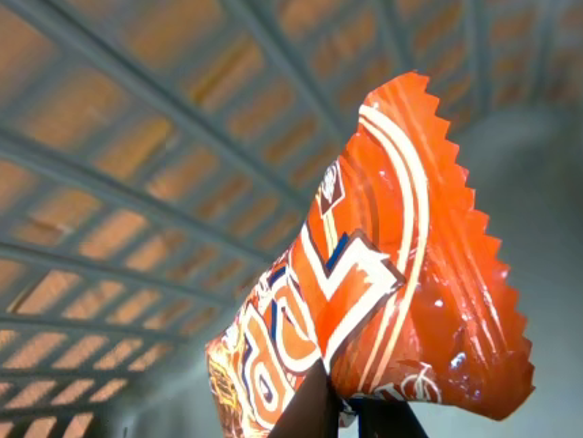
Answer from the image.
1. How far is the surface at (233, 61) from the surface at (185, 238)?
8.5 cm
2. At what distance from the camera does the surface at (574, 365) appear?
19.1 cm
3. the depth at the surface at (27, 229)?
15.0 cm
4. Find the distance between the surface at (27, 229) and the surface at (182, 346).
14.9 cm
